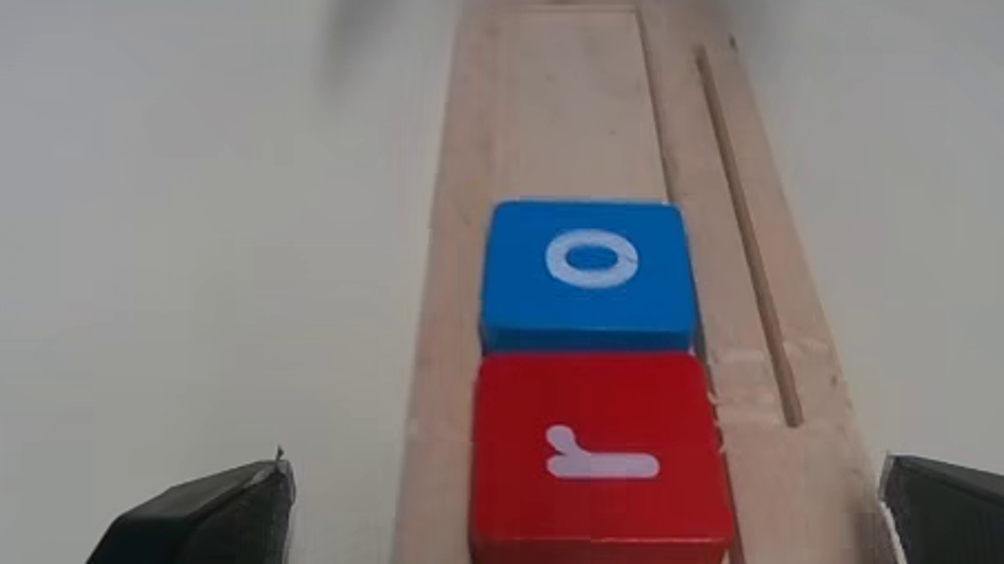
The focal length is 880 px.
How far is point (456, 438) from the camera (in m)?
0.12
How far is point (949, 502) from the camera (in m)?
0.09
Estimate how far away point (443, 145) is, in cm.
17.8
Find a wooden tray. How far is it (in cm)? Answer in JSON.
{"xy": [591, 94], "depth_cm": 19.2}
